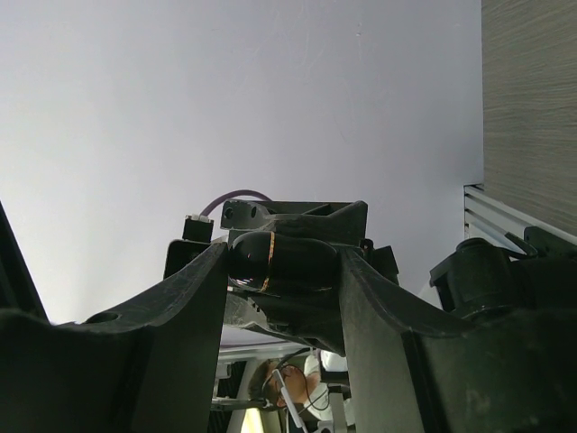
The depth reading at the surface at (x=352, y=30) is 0.599 meters.
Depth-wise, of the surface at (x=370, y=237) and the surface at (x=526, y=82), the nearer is the surface at (x=526, y=82).
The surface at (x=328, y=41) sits 0.606 meters from the camera.
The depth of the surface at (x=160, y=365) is 0.067 meters.
